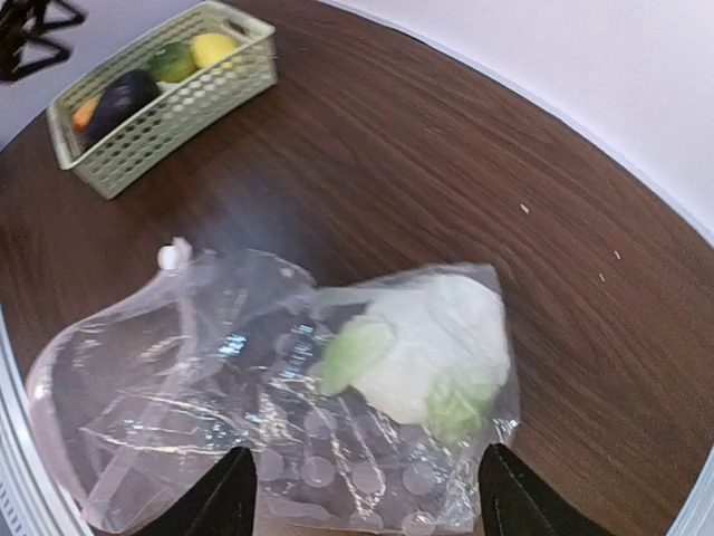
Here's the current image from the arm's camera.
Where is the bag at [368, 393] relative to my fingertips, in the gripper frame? Right 0.1 in, then down 3.2 in, then forward 4.7 in
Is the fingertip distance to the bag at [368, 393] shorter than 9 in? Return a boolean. True
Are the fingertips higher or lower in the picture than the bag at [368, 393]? Lower
